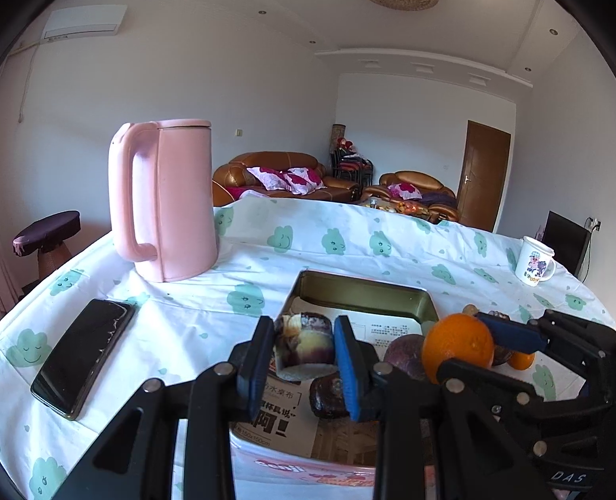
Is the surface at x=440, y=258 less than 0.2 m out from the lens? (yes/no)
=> No
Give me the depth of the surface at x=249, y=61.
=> About 2.32 m
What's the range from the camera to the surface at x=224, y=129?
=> About 2.45 m
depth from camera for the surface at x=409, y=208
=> About 2.23 m
